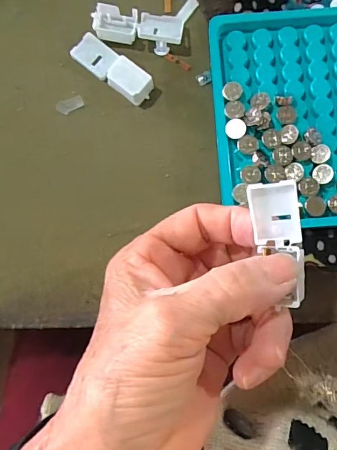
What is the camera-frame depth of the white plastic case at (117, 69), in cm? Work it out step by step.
Edge pixels: (77, 44), (149, 98)
Real size parallel to the image plane ≈ 5.6 cm
Size in the image = √((149 - 77)² + (98 - 44)²) = 90 px
Focal length ≈ 400 px
Depth = focal length · real size / size in the image = 400 · 5.6 / 90 = 24.9 cm
